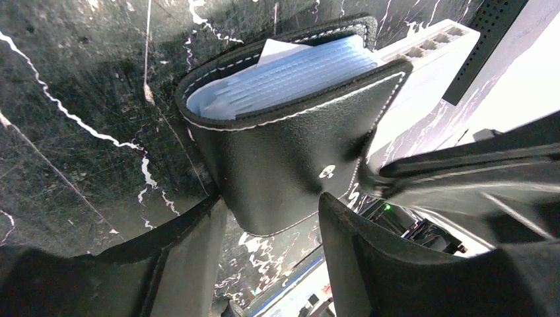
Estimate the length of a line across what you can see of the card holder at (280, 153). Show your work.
Physical size ~ 7.8 cm
Opposite edges: (207, 165), (410, 64)
Size in pixels = sqrt((410 - 207)**2 + (165 - 64)**2) = 227 px
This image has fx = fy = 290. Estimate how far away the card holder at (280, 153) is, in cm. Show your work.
Depth = focal length * physical size / size in pixels = 290 * 7.8 / 227 = 10.0 cm
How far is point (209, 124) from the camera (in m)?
0.081
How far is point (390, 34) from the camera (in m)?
0.155
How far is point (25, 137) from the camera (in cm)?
7.1
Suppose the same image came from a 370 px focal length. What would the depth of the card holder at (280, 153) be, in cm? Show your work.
Depth = focal length * physical size / size in pixels = 370 * 7.8 / 227 = 12.7 cm
